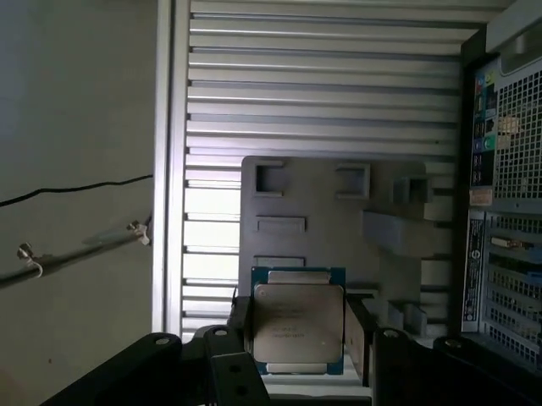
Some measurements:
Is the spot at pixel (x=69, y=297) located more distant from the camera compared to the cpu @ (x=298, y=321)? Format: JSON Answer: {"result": true}
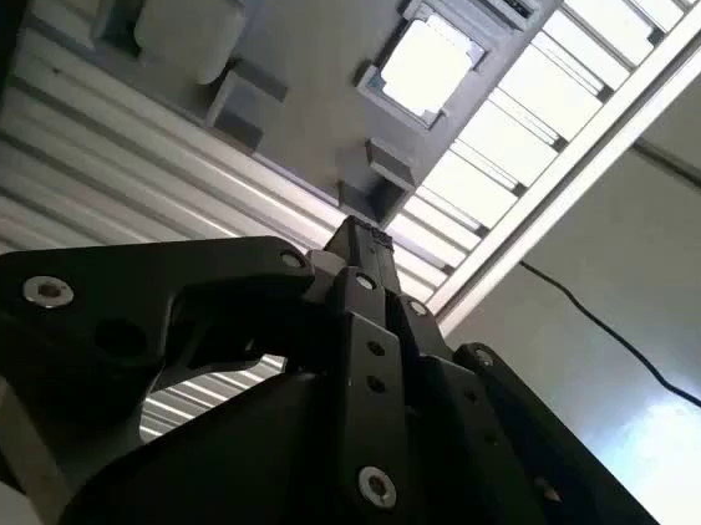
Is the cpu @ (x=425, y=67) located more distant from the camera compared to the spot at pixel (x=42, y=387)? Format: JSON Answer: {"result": true}
